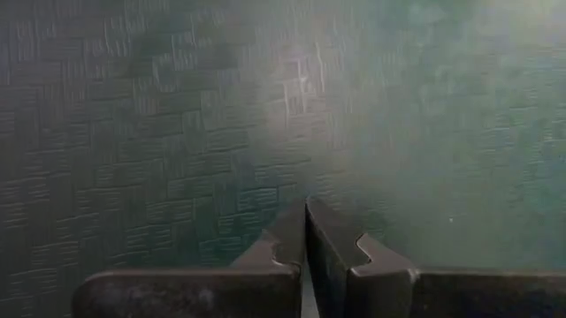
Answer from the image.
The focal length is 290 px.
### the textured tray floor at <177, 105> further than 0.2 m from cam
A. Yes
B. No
B. No

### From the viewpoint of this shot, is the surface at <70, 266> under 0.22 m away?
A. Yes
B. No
A. Yes

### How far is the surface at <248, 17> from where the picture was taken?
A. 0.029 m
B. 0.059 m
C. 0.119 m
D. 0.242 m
C. 0.119 m

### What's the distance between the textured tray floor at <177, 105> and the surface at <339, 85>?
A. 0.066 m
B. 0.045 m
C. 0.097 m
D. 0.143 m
A. 0.066 m

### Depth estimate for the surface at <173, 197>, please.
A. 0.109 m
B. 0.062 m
A. 0.109 m

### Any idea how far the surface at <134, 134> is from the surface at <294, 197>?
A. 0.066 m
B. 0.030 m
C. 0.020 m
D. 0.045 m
A. 0.066 m

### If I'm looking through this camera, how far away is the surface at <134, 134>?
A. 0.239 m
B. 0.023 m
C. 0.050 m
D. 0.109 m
D. 0.109 m

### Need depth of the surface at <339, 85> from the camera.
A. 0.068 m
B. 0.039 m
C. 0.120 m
C. 0.120 m

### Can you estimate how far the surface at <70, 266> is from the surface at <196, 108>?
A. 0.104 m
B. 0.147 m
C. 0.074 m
C. 0.074 m

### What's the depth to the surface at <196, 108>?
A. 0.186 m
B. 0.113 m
B. 0.113 m

